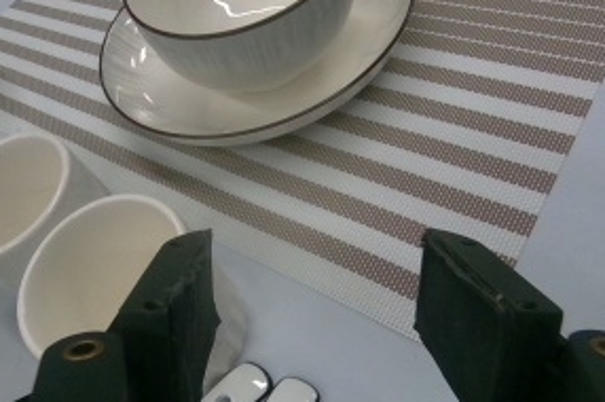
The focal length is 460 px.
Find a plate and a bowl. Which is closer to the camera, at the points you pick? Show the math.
Plate: at (191, 115), depth: about 26.2 cm
Bowl: at (240, 32), depth: about 18.5 cm
Compare the depths: 18.5 < 26.2
Closer to the camera: bowl
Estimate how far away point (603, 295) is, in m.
0.170
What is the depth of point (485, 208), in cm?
19.8
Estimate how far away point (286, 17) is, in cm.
18.4
